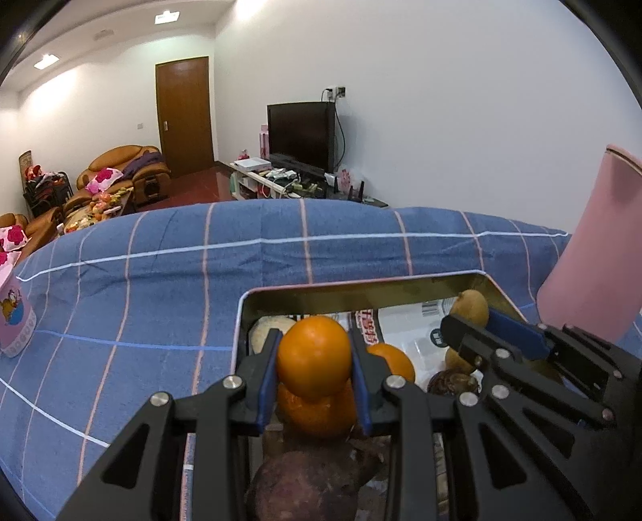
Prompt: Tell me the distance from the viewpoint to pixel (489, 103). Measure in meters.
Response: 0.605m

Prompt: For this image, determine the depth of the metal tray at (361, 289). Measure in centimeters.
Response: 17.4cm

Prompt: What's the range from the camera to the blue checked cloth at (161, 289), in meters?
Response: 0.193m

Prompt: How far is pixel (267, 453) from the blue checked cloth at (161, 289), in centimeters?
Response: 16.5cm

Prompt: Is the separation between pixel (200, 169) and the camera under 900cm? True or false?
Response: true

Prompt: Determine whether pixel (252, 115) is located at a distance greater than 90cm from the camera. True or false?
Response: true

